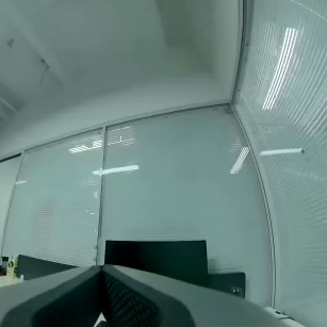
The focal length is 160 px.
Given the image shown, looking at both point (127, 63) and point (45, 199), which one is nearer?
point (45, 199)

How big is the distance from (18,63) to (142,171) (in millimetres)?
2576

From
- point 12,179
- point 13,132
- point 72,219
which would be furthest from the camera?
point 13,132

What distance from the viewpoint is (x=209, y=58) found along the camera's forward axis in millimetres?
1762

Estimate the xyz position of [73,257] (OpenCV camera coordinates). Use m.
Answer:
(-0.670, 0.762, 1.013)

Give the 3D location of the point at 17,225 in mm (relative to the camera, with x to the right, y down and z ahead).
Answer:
(-1523, 661, 1160)

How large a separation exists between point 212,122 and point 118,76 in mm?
1305

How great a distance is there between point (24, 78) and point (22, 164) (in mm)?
1561

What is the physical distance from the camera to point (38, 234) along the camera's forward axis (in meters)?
1.110

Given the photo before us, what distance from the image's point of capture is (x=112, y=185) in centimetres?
127.9

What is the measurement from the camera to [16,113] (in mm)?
2149

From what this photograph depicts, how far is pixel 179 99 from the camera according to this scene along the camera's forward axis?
159.1 cm

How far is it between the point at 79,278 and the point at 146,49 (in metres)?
2.703

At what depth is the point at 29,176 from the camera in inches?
56.81

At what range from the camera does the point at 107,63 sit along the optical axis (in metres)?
2.168

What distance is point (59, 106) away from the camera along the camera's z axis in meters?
1.906

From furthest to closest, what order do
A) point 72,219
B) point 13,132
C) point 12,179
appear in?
point 13,132, point 12,179, point 72,219

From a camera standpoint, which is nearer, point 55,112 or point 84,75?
point 55,112

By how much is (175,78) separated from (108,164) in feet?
3.911

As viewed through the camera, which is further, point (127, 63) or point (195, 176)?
point (127, 63)

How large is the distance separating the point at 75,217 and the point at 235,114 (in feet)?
5.390

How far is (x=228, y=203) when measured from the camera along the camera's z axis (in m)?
1.135

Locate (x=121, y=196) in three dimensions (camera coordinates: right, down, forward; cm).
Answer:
(-32.7, 26.1, 123.0)
